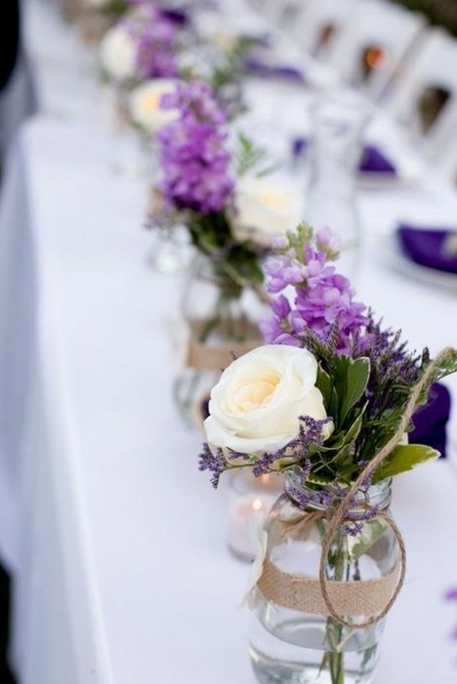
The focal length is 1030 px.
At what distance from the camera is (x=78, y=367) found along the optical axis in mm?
1144

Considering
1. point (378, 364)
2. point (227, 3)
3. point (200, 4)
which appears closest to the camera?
point (378, 364)

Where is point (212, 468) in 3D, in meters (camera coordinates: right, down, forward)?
(-0.01, 0.07, 0.57)

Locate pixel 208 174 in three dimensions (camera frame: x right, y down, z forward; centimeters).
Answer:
(-2, -16, 99)

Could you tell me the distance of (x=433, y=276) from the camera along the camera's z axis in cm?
140

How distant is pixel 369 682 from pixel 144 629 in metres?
0.16

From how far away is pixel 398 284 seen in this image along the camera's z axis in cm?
141

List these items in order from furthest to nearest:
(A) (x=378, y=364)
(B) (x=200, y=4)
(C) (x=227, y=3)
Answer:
(C) (x=227, y=3) → (B) (x=200, y=4) → (A) (x=378, y=364)

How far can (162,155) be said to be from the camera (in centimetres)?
102

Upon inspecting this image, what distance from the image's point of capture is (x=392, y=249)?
150 centimetres

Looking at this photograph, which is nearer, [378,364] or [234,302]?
[378,364]

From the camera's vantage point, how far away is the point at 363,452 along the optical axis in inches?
23.4

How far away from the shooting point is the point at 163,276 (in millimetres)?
1446

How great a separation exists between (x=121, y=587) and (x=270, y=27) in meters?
3.39

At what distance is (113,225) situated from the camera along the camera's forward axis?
1.63 metres

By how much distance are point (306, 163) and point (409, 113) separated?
45.1 inches

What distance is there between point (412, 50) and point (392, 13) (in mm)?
140

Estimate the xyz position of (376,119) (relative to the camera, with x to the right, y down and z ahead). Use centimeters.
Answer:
(36, -54, 251)

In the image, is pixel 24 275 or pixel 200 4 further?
pixel 200 4

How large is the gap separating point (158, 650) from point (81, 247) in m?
0.90

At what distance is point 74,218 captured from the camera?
1.66 metres

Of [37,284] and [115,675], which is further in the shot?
[37,284]

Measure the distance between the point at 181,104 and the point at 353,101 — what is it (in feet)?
5.48
